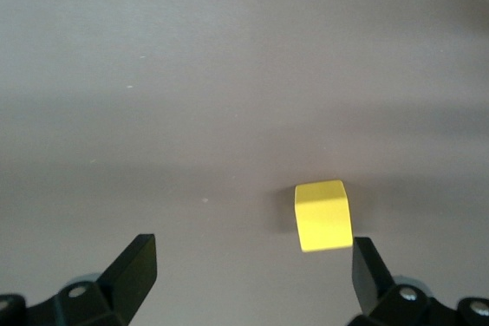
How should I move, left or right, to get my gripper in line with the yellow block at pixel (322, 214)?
right
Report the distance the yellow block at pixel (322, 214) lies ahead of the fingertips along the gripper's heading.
about 13.5 centimetres
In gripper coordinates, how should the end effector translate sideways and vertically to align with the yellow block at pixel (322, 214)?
right: 5.1 centimetres and down: 3.9 centimetres
